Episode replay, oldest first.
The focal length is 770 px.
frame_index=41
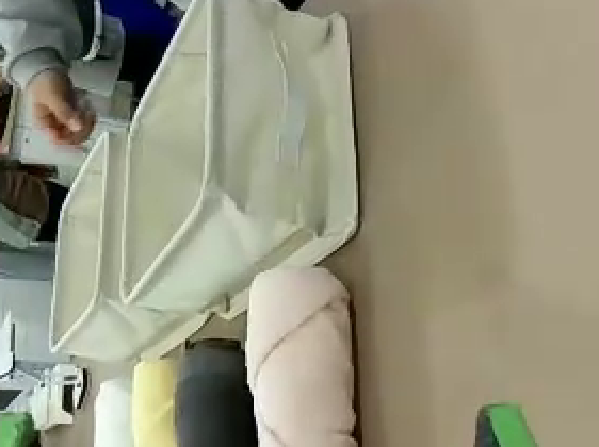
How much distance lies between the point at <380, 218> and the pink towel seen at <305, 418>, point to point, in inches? 6.4
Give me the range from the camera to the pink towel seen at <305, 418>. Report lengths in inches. 20.7
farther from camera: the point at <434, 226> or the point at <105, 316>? point at <105, 316>
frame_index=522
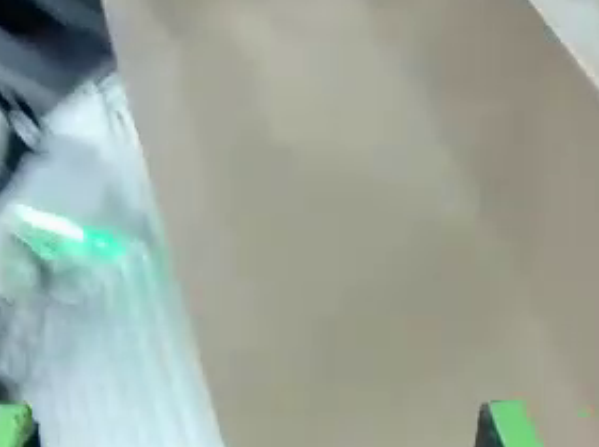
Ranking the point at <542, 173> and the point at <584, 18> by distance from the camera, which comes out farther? point at <542, 173>
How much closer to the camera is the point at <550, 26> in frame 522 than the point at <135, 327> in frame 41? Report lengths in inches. 16.0
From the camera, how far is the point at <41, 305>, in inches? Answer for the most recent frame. 34.5
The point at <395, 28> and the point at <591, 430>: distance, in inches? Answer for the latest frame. 12.0
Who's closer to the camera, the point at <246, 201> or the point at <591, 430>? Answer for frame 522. point at <591, 430>
